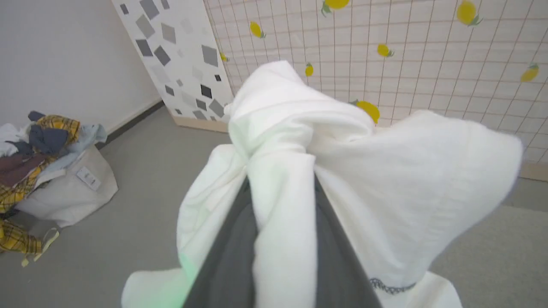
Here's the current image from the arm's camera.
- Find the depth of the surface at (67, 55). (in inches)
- Approx. 43.5 in.
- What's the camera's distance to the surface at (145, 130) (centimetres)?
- Approx. 145.4 cm.
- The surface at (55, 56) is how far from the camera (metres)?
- Approx. 1.061 m.
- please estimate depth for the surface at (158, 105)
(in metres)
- Approx. 1.645 m.
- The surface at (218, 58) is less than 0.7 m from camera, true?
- No.
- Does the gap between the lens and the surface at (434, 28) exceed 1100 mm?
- No.
